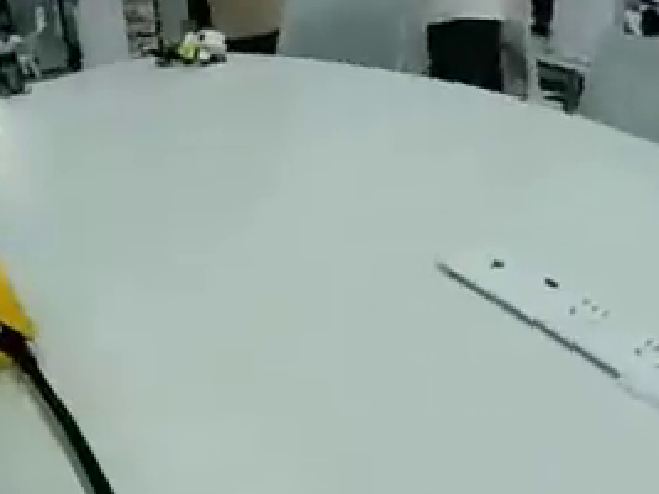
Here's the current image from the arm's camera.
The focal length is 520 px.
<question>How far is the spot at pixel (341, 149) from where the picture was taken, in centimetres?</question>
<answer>around 52.7 centimetres</answer>
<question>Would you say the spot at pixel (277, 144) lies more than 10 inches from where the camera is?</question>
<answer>yes</answer>
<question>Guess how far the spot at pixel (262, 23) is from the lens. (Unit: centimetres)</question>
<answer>around 220.0 centimetres</answer>
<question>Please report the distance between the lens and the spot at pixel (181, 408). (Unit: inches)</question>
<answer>around 7.7 inches</answer>
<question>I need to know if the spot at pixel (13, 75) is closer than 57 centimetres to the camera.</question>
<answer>no</answer>
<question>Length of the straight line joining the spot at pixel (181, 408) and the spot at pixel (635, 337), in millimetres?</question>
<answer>around 234 millimetres</answer>
